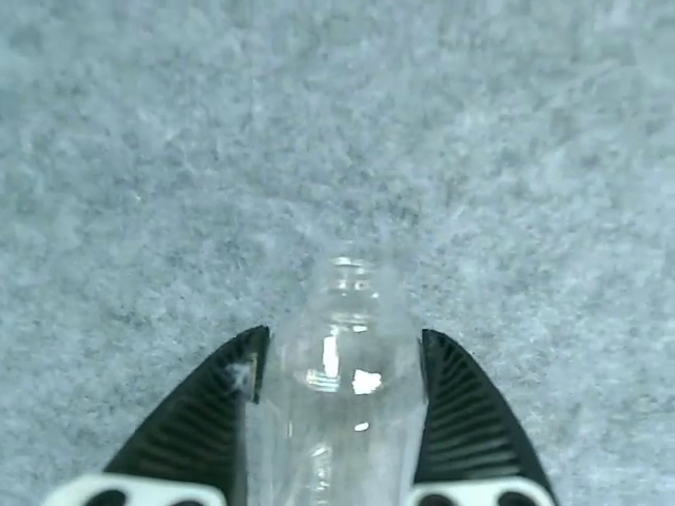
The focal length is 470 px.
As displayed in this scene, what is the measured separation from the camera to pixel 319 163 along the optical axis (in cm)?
11.3

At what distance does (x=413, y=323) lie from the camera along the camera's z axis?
12.7 cm

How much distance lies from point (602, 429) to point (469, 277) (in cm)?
6.8

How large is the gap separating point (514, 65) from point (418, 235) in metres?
0.044

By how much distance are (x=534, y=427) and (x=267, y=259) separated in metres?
0.095

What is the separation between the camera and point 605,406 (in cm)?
14.0

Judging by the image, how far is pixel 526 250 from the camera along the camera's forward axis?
12.0 cm

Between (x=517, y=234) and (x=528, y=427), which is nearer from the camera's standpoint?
(x=517, y=234)

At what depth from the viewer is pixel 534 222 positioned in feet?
0.383

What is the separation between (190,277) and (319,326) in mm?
37

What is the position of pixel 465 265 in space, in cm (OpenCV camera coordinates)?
(3.0, 0.3, 12.3)

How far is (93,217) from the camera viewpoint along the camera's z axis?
0.403 ft

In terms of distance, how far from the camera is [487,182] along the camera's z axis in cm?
11.3

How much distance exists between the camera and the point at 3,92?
110mm

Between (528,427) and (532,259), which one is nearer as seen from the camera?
(532,259)

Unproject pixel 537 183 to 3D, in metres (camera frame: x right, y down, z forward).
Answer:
(0.044, -0.016, 0.112)

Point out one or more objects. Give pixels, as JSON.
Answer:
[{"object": "uncapped clear bottle", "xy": [344, 407]}]

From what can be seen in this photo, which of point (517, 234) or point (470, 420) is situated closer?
point (470, 420)
